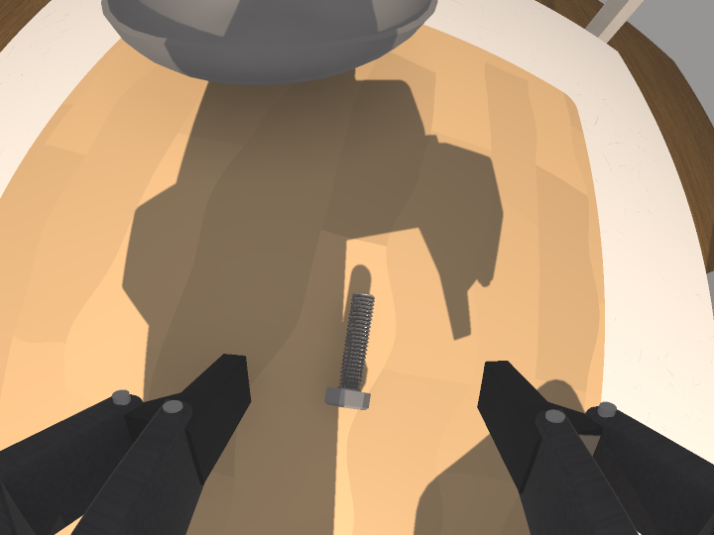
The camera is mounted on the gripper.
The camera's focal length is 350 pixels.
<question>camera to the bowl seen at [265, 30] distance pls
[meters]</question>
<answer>around 0.158 meters</answer>
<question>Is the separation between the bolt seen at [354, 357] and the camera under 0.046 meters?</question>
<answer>no</answer>
